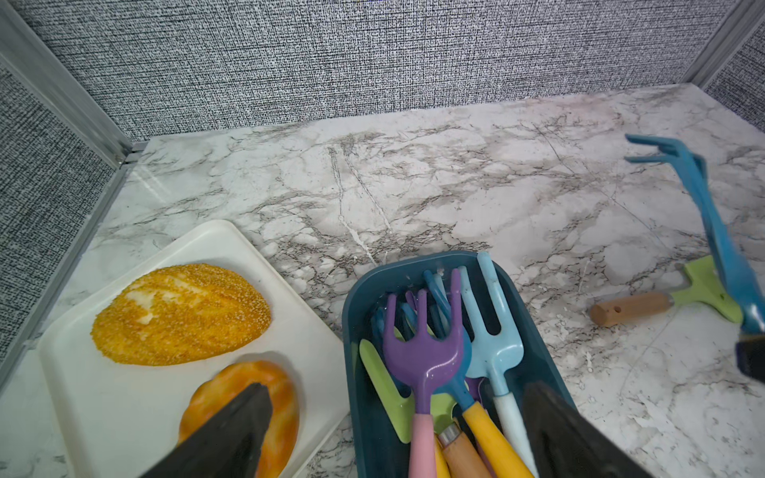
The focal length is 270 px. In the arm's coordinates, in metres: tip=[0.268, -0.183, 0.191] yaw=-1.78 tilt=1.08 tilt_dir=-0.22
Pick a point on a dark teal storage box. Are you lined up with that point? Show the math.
Dark teal storage box: pixel (381, 452)
Spot straight below the gripper: (388, 423)
Error right in the picture ≈ -0.006 m
Error up in the picture ≈ -0.018 m
Picture right, in the arm's axes = (cos(yaw), sin(yaw)) = (cos(-1.78), sin(-1.78)) = (-0.208, -0.978)
Picture up, in the arm's axes = (-sin(yaw), cos(yaw)) = (0.978, -0.208)
Move = error right · picture right + error up · picture up = -0.006 · (-0.208, -0.978) + (-0.018) · (0.978, -0.208) = (-0.016, 0.010) m
Goal = tip + move = (0.268, -0.183) + (-0.016, 0.010) = (0.252, -0.173) m
Length of the move = √((-0.016)² + 0.010²) = 0.019 m
Lined up (within 0.02 m)? 0.019 < 0.02, so yes
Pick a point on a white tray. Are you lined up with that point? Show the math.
White tray: pixel (120, 405)
Spot straight below the gripper: (388, 423)
Error right in the picture ≈ -0.258 m
Error up in the picture ≈ 0.017 m
Picture right, in the arm's axes = (cos(yaw), sin(yaw)) = (cos(-1.78), sin(-1.78)) = (-0.208, -0.978)
Picture up, in the arm's axes = (-sin(yaw), cos(yaw)) = (0.978, -0.208)
Move = error right · picture right + error up · picture up = -0.258 · (-0.208, -0.978) + 0.017 · (0.978, -0.208) = (0.070, 0.249) m
Goal = tip + move = (0.268, -0.183) + (0.070, 0.249) = (0.338, 0.066) m
Length of the move = √(0.070² + 0.249²) = 0.259 m
Lined up (within 0.02 m)? 0.259 ≥ 0.02, so no
